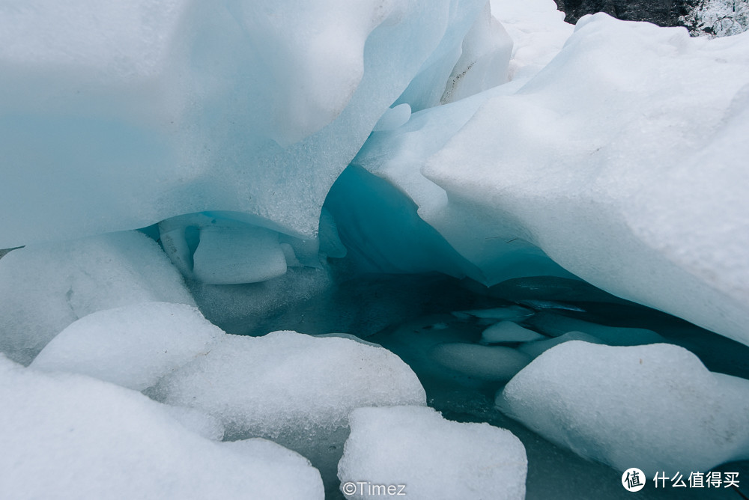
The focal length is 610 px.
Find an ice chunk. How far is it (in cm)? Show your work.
Location: (290, 390)
Edge pixels: (149, 390), (423, 392)
Size in pixels = √((423 − 149)² + (392 − 390)²) = 274 px
Actual size ≈ 72.4 cm
Depth = focal length × actual size ÷ size in pixels = 610 × 72.4 ÷ 274 = 161.2 cm
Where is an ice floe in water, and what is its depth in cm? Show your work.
Location: (130, 343)
Edge pixels: (30, 365), (222, 331)
Size in pixels = √((222 − 30)² + (365 − 331)²) = 195 px
Actual size ≈ 53.2 cm
Depth = focal length × actual size ÷ size in pixels = 610 × 53.2 ÷ 195 = 166.4 cm
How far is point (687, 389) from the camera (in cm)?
142.6
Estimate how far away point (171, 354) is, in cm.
168.9
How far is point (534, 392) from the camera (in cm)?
162.3
